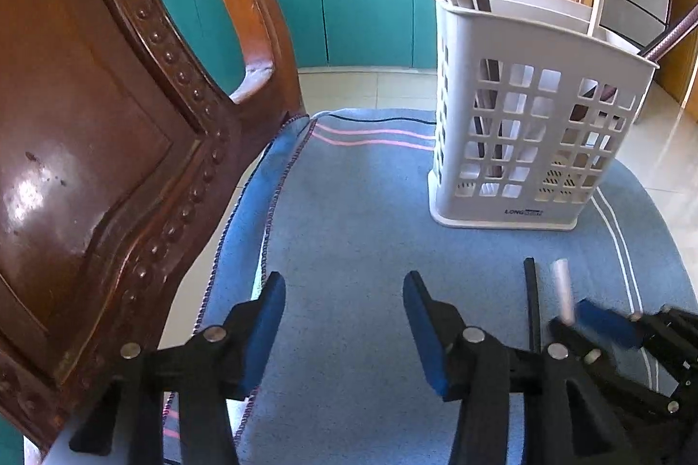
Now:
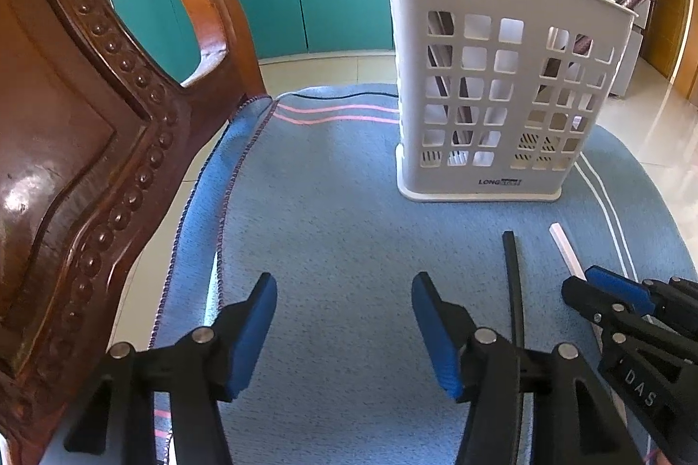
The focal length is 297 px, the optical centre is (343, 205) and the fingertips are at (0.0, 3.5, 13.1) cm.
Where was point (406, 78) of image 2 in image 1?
[452, 117]
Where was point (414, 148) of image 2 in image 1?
[451, 179]
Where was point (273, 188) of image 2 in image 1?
[313, 206]
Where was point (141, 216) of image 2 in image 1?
[193, 230]
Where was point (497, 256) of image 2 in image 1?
[518, 280]
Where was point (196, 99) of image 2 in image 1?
[245, 115]
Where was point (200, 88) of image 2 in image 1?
[248, 105]
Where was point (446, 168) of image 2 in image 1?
[477, 198]
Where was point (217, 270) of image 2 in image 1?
[260, 284]
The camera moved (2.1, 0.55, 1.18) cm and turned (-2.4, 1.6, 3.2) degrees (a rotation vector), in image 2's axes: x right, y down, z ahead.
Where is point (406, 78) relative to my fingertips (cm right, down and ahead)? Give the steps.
Match in image 1: (452, 117)
Lens distortion: too large to triangulate
Estimated depth: about 13.5 cm
Right of the camera: about 3.1 cm
Down from the camera: about -6.3 cm
Offset = (right, down, depth) - fingertips = (3.1, -6.3, 13.5) - (0.0, 3.5, 13.1) = (3.1, -9.8, 0.4) cm
Between the fingers? no
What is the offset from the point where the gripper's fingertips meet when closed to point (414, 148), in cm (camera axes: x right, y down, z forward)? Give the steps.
Match in image 1: (451, 179)
Lens distortion: too large to triangulate
Estimated depth: about 16.8 cm
Right of the camera: about 4.2 cm
Down from the camera: about -3.3 cm
Offset = (right, down, depth) - fingertips = (4.2, -3.3, 16.8) - (0.0, 3.5, 13.1) = (4.2, -6.8, 3.7) cm
Between the fingers? no
